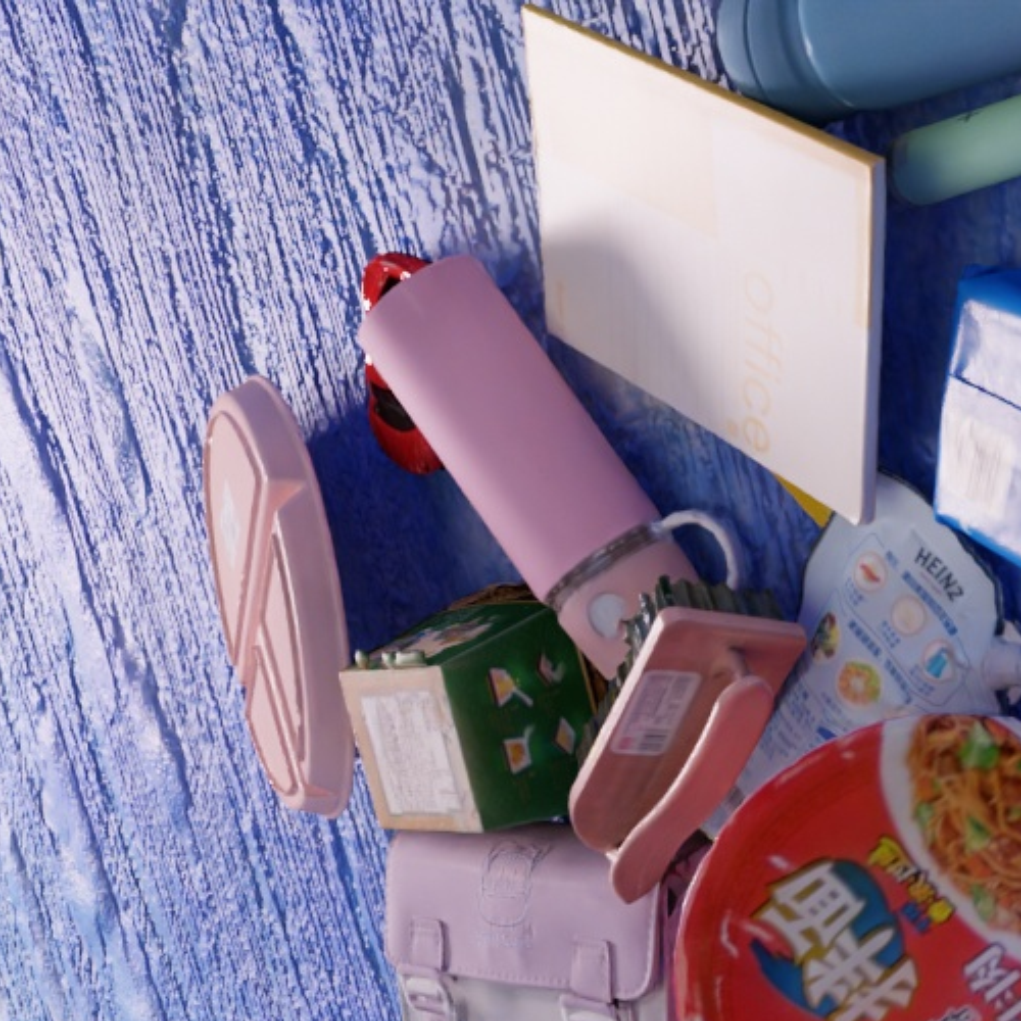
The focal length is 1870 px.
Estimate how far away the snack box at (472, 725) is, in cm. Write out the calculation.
Edge pixels: (342, 691), (604, 691)
Actual span across the view ≈ 12.2 cm
Span in the image = 604 − 342 = 262 px
Depth = focal length × actual span / span in the image = 1870 × 12.2 / 262 = 87.1 cm
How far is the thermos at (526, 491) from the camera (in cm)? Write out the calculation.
Edge pixels: (407, 276), (655, 591)
Actual span across the view ≈ 17.4 cm
Span in the image = √((655 − 407)² + (591 − 276)²) = 401 px
Depth = focal length × actual span / span in the image = 1870 × 17.4 / 401 = 81.1 cm
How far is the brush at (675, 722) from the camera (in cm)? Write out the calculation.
Edge pixels: (765, 598), (617, 895)
Actual span across the view ≈ 13.7 cm
Span in the image = √((765 − 617)² + (895 − 598)²) = 332 px
Depth = focal length × actual span / span in the image = 1870 × 13.7 / 332 = 77.2 cm
